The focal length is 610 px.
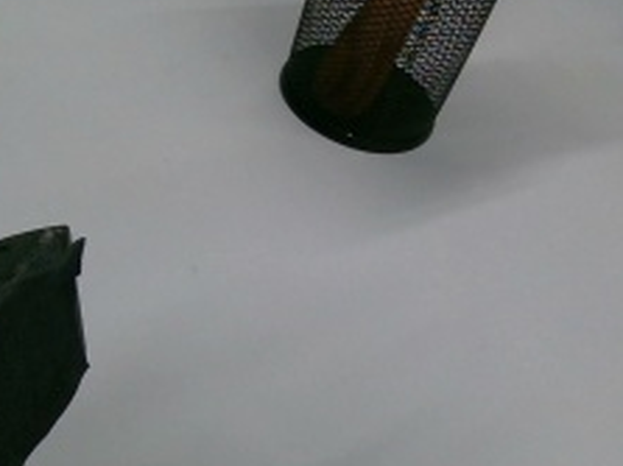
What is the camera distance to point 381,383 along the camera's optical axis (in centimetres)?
20.4

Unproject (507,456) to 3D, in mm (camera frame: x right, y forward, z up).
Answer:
(66, 199, -75)

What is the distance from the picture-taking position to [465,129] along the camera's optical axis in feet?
1.076

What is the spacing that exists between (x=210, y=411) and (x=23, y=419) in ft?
0.364

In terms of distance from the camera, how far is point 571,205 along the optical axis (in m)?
0.310

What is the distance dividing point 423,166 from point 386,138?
0.023 metres

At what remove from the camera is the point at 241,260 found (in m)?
0.223

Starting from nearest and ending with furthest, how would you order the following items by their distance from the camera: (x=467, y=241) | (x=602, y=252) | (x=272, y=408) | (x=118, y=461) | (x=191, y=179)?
1. (x=118, y=461)
2. (x=272, y=408)
3. (x=191, y=179)
4. (x=467, y=241)
5. (x=602, y=252)

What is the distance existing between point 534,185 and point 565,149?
5.1cm

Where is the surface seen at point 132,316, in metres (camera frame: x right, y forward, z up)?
(-0.057, 0.195, -0.027)

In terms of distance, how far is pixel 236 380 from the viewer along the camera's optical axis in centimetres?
19.0

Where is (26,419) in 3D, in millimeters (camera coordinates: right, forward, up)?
(-35, 75, -23)

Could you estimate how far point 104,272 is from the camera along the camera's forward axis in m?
0.204

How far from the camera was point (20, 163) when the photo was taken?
0.225 m

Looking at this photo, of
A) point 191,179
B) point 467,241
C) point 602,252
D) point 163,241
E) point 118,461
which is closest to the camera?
point 118,461

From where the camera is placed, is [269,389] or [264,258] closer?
[269,389]

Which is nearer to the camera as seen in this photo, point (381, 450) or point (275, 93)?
point (381, 450)

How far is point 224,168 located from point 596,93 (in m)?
0.282

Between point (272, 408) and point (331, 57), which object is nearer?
point (272, 408)

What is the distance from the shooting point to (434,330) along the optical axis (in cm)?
22.7

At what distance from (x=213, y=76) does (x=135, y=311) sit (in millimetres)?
142

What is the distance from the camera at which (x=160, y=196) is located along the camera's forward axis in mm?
233

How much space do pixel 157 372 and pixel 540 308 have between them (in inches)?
6.24
